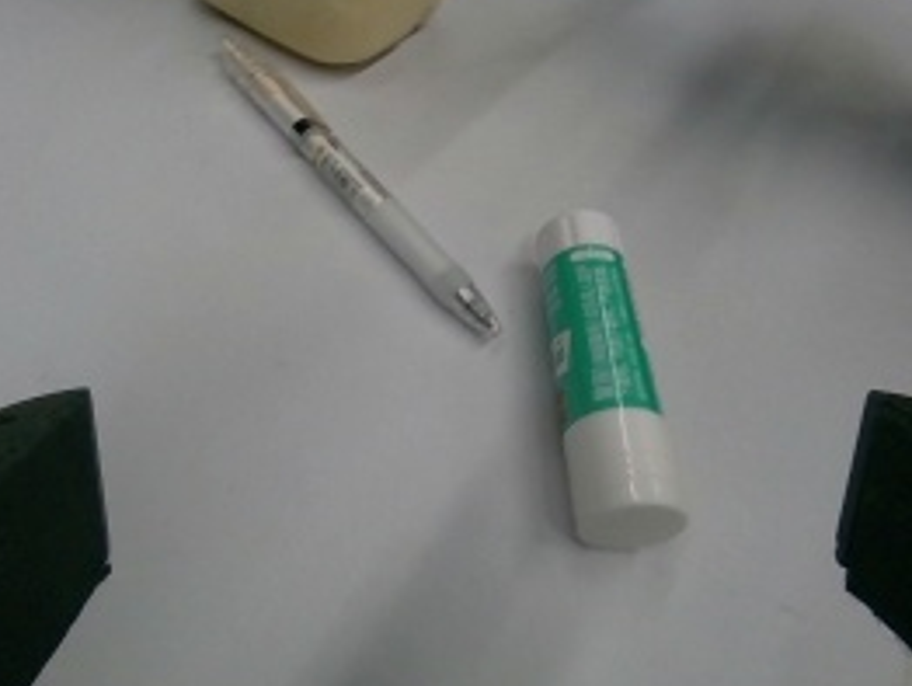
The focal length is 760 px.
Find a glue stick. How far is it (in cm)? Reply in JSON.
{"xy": [617, 443], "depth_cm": 17.7}
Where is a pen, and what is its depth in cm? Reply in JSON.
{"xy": [259, 78], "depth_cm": 25.5}
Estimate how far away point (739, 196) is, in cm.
29.0
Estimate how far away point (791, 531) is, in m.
0.203
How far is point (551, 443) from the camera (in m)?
0.203
